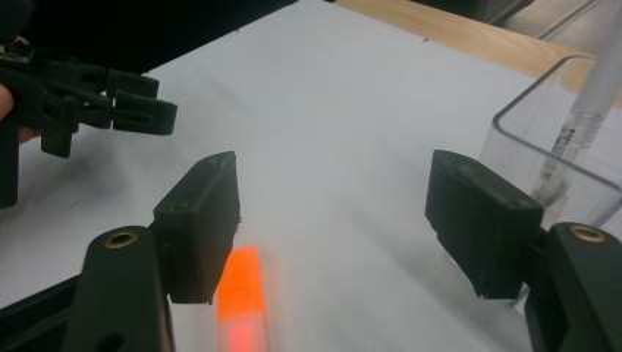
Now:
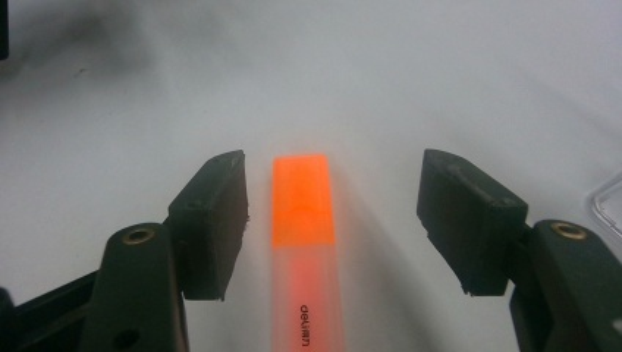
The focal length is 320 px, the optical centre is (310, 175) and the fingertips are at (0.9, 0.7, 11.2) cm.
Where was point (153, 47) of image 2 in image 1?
[128, 176]
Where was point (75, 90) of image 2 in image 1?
[70, 218]
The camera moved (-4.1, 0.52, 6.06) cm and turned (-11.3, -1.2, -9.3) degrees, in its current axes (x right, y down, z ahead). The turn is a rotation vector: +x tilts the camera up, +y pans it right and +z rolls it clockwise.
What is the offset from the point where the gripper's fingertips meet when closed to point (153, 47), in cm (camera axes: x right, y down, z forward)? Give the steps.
In image 1: (128, 176)
Lens distortion: small
With the camera's turn undone = (128, 176) rotated by (11.3, 1.2, 9.3) degrees = (139, 83)
Disparity in y = 83 - 47 = 36 px
Pixels from centre = 83 - 175 = -92 px
Depth = (focal length * move down - pixels from centre * move ahead) / disparity = (320 * 0.52 - (-92) * 6.06) / 36 = (166.4 - (-557.52)) / 36 = 723.92 / 36 = 20.1 cm
Right of the camera: about -10.0 cm
Down from the camera: about -8.1 cm
From the fingertips = (right, down, depth) - fingertips = (-10.0, -8.1, 20.1) - (0.9, 0.7, 11.2) = (-10.9, -8.8, 8.9) cm
Between the fingers? no
